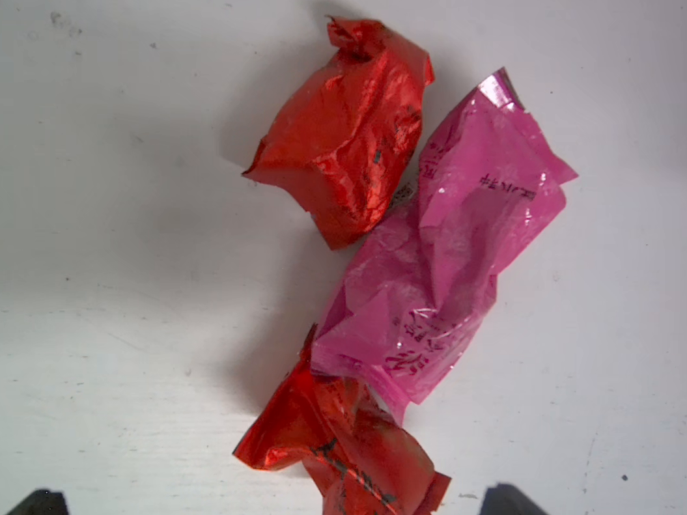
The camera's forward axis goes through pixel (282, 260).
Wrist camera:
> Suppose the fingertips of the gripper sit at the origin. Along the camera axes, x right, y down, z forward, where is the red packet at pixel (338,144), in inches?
(0.8, -3.5, 2.3)
